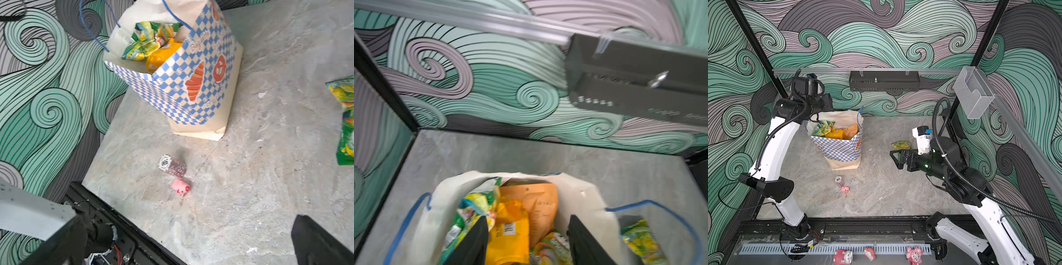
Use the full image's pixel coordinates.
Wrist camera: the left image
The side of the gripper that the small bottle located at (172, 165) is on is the left.
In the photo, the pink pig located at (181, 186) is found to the left of the gripper.
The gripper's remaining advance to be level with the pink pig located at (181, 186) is 0.310 metres.
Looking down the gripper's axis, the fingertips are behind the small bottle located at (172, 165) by 0.334 metres.
